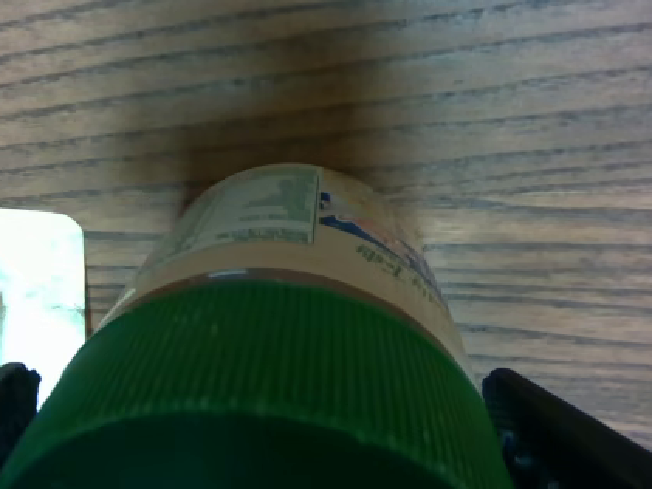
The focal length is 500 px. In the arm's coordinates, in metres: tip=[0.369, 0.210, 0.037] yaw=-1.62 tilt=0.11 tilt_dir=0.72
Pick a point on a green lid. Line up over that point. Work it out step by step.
Green lid: at (259, 382)
Where the gripper would land: (282, 282)
Gap right in the picture: about 0.002 m
Gap up in the picture: about 0.028 m, ignoring height (the point only appears below the landing spot because of the viewpoint)
Picture right, in the arm's axes = (cos(yaw), sin(yaw)) = (cos(-1.62), sin(-1.62)) = (-0.049, -0.999)
Picture up, in the arm's axes = (-sin(yaw), cos(yaw)) = (0.999, -0.049)
Move = gap right * picture right + gap up * picture up = 0.002 * (-0.049, -0.999) + 0.028 * (0.999, -0.049) = (0.028, -0.003) m
New position = tip + move = (0.369, 0.210) + (0.028, -0.003) = (0.397, 0.207) m
Length of the move = sqrt(0.028^2 + (-0.003)^2) = 0.028 m
Lined up before the move (within 0.02 m)? 0.028 >= 0.02, so no
